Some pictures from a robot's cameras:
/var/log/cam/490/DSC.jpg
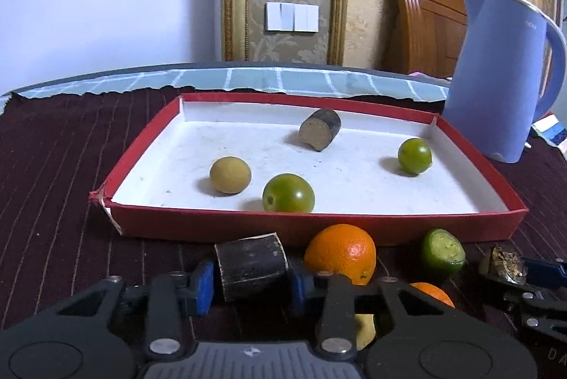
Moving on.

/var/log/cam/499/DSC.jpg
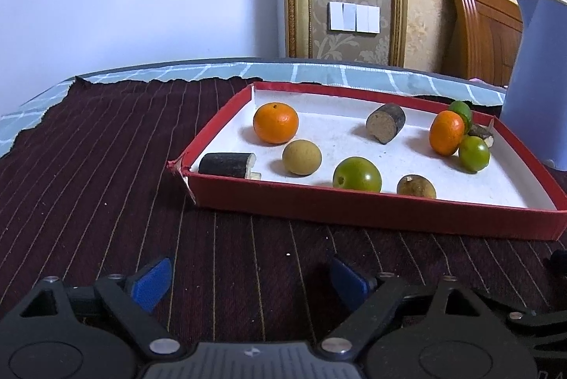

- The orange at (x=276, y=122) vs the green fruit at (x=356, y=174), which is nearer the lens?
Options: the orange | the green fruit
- the green fruit
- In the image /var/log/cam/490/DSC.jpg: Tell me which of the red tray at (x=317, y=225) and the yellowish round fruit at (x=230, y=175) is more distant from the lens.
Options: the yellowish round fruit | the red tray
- the yellowish round fruit
